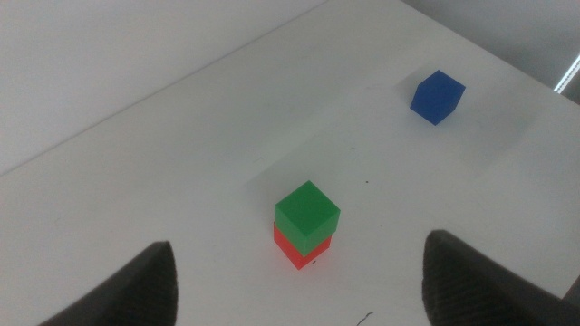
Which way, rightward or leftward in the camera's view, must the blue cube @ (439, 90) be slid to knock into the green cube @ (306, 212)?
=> Leftward
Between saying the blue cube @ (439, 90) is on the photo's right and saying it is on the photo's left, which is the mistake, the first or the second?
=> The second
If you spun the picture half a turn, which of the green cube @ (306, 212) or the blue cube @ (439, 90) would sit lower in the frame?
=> The blue cube
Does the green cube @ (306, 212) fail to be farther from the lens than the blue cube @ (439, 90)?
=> Yes
